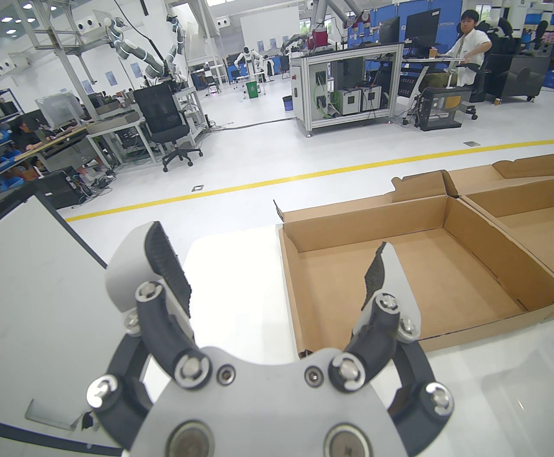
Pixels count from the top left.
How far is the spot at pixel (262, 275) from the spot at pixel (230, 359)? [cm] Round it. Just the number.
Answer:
33
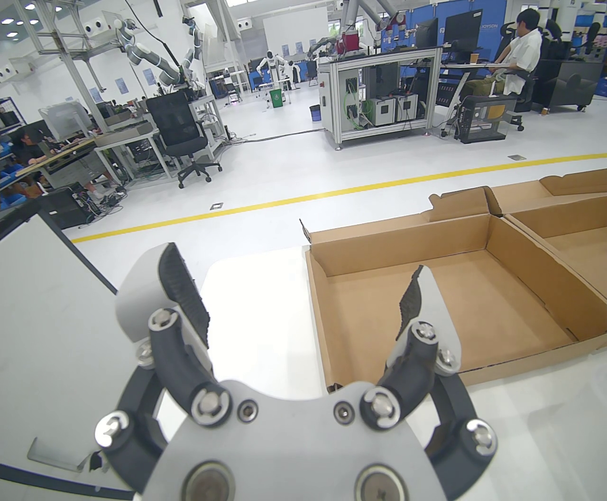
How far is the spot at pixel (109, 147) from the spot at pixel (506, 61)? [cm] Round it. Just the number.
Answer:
499
